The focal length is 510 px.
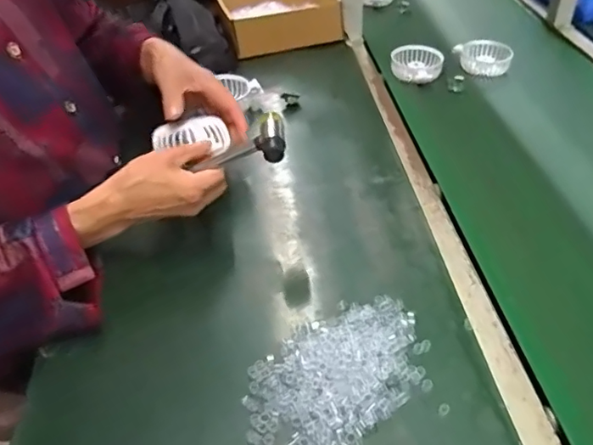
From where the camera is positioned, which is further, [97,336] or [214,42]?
[214,42]

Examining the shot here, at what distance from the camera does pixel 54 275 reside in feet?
1.71

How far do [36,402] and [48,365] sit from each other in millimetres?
36

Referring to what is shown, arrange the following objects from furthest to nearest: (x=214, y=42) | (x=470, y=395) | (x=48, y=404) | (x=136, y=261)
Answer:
(x=214, y=42)
(x=136, y=261)
(x=48, y=404)
(x=470, y=395)

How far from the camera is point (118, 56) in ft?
2.51

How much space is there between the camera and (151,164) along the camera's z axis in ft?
1.76

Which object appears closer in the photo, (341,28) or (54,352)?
(54,352)

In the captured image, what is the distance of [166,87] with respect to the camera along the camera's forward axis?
2.096 feet

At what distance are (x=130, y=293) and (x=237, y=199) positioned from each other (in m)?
0.16

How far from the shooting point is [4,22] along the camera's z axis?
59.5 centimetres

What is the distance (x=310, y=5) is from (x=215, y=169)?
54.3cm

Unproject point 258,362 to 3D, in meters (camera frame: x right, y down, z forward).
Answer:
(-0.033, 0.130, 0.477)

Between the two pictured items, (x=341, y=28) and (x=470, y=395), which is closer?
(x=470, y=395)

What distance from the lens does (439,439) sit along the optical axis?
1.321 feet

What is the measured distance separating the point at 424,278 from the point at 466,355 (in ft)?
0.33

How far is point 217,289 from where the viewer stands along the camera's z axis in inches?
22.09

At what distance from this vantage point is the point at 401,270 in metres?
0.55

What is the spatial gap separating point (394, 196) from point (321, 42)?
0.47 metres

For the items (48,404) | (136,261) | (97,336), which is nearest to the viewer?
(48,404)

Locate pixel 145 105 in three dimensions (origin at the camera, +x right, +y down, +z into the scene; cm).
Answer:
(-23.7, -18.6, 86.9)

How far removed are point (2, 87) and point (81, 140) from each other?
94 mm

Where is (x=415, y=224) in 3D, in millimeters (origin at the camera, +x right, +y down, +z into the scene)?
(143, 3, 598)

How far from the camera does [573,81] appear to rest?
91.5 centimetres
